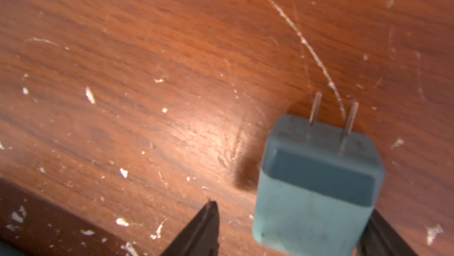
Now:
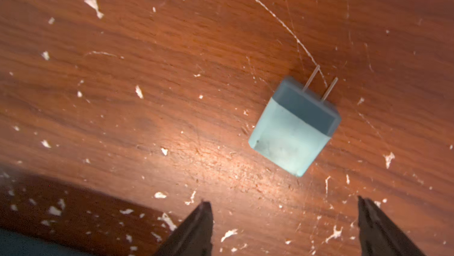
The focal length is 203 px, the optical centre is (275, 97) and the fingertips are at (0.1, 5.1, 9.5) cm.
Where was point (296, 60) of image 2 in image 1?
[299, 70]
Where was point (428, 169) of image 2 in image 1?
out of view
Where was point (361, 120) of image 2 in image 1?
[396, 172]
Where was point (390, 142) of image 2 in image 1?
[440, 211]
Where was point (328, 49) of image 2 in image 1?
[352, 57]
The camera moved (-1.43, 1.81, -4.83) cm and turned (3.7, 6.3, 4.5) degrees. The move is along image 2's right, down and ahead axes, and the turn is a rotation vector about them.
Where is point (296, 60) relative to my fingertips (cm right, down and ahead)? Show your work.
Same point in image 1: (299, 70)
Lens distortion: small
With the camera's turn undone = (299, 70) rotated by (-3.7, -6.3, -4.5) degrees = (275, 82)
Parallax in y = 82 - 60 = 22 px
Pixels from centre = 82 - 97 = -15 px
Depth = (focal length * move down - pixels from centre * move ahead) / parallax = (203 * 1.81 - (-15) * (-4.83)) / 22 = (367.43 - 72.45) / 22 = 294.98 / 22 = 13.4 cm
Right of the camera = (x - centre x) * depth / focal length = (296 - 275) * 13.4 / 203 = 1.4 cm
Down from the camera = (y - centre y) * depth / focal length = (60 - 97) * 13.4 / 203 = -2.4 cm
Offset = (right, down, depth) - fingertips = (1.4, -2.4, 13.4) - (0.1, 5.1, 9.5) = (1.3, -7.5, 3.9) cm
Between the fingers? no
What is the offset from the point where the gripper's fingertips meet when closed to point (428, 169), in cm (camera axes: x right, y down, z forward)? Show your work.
Same point in image 1: out of view, so can't triangulate
Depth ~ 14.6 cm
Right of the camera ~ 10.9 cm
Down from the camera ~ 4.8 cm
Offset = (right, down, depth) - fingertips = (10.9, 4.8, 14.6) - (0.1, 5.1, 9.5) = (10.8, -0.3, 5.1) cm
Between the fingers? no
